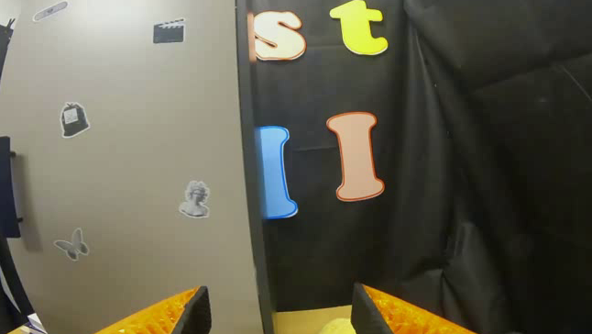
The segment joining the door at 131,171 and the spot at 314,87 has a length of 71.7 cm.
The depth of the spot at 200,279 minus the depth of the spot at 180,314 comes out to 24.8 cm.
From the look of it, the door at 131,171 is 32.8 cm from the camera.
